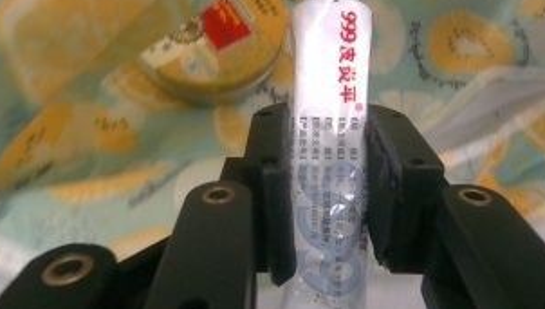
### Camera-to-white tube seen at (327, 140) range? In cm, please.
8.8 cm

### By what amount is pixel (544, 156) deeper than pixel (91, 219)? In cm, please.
7.4 cm

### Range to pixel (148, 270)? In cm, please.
7.1 cm

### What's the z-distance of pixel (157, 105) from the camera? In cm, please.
18.5 cm

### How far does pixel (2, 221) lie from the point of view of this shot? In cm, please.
11.5 cm

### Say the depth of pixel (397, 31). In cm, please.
21.1 cm

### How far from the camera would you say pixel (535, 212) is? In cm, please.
18.4 cm

